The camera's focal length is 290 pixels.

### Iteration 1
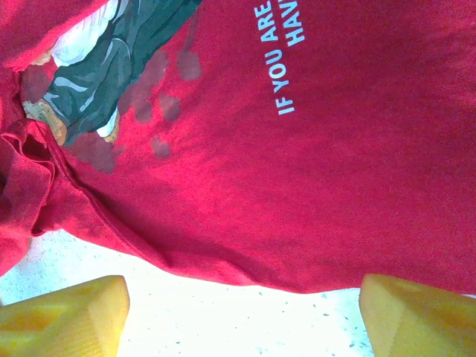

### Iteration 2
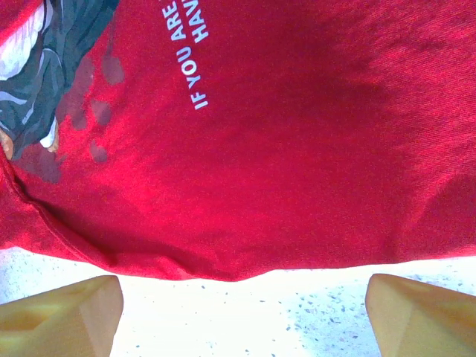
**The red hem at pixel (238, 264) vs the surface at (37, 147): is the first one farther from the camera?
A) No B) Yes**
A)

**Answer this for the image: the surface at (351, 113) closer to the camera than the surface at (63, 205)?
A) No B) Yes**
B)

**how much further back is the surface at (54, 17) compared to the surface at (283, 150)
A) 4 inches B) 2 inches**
B)

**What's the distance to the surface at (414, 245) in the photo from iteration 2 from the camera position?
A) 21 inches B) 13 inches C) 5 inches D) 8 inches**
C)

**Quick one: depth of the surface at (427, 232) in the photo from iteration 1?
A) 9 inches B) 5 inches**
B)

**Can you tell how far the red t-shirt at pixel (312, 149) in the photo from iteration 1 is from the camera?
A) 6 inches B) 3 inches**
A)

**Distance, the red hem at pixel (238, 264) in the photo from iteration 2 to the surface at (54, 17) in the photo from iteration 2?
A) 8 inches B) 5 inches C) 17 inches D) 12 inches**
A)

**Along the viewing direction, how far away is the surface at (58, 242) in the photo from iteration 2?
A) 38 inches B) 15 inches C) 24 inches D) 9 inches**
D)

